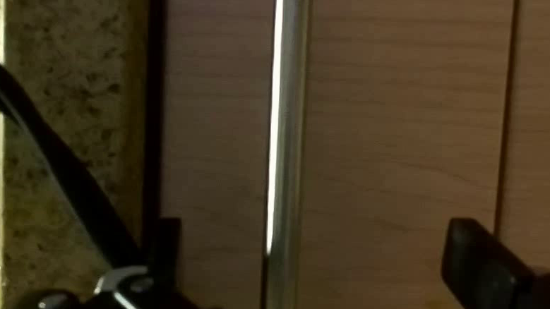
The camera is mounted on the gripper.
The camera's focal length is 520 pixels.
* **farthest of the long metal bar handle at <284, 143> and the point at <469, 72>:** the point at <469, 72>
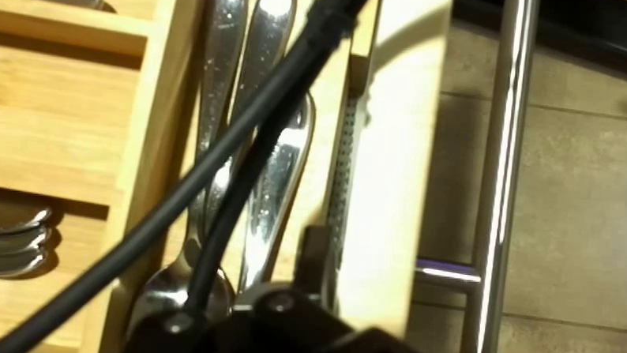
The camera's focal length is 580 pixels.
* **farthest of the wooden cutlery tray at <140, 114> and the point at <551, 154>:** the point at <551, 154>
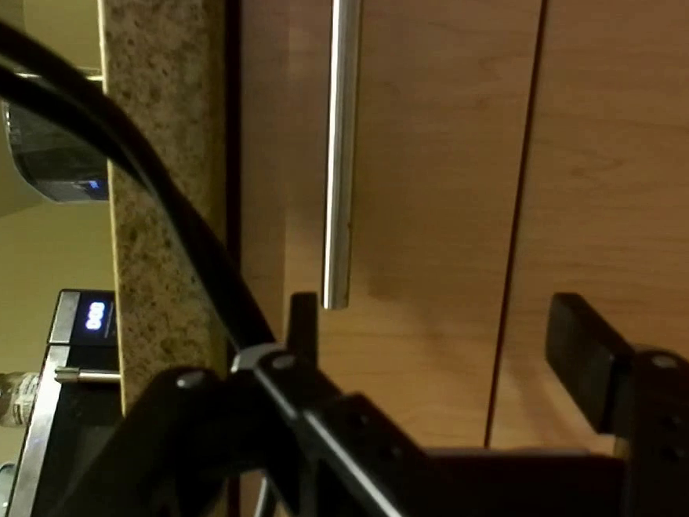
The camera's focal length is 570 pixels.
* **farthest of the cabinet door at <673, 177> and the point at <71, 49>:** the point at <71, 49>
